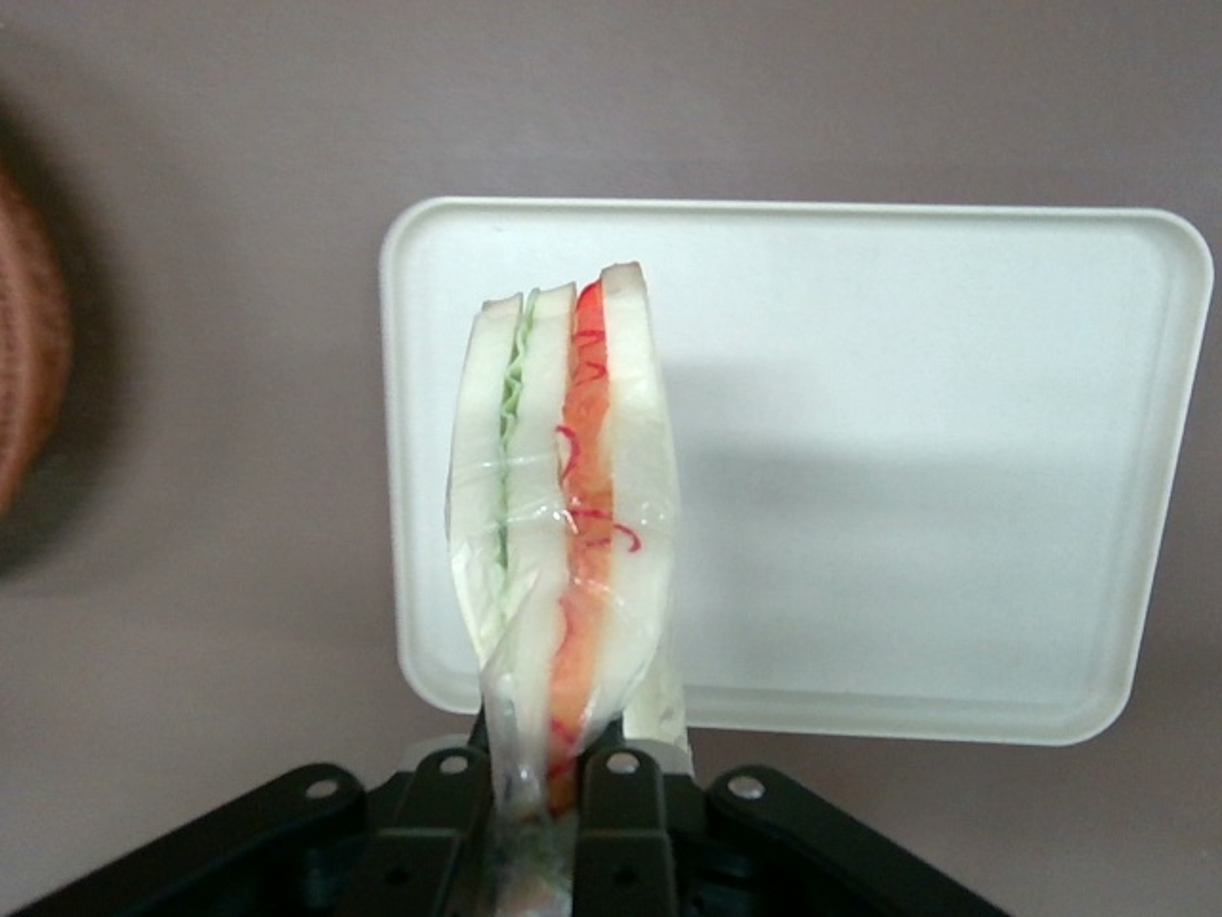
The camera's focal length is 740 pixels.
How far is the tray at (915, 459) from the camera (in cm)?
38.2
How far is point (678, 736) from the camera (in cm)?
15.6
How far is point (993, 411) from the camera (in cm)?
35.8
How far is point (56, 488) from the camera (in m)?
0.40
